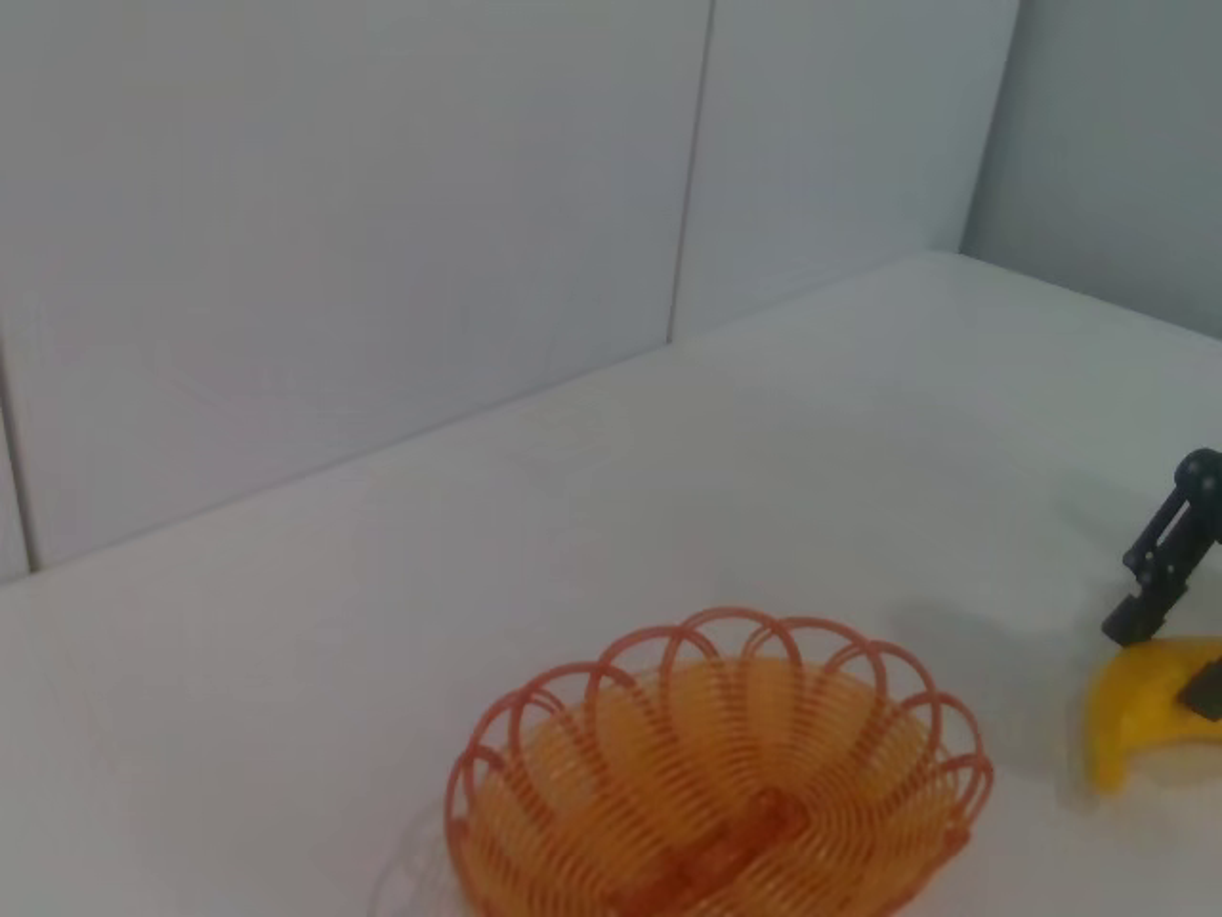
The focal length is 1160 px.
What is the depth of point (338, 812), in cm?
37.9
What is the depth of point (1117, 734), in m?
0.42
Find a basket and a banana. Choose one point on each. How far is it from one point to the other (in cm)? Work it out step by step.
Basket: at (728, 776), depth ≈ 38.1 cm
Banana: at (1140, 711), depth ≈ 42.6 cm
Offset across the image ≈ 15.5 cm
Depth offset = 42.6 − 38.1 = 4.5 cm
Straight-line distance = √(offset across the image² + depth offset²) = √(15.5² + 4.5²) = 16.1 cm
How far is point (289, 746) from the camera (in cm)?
40.3
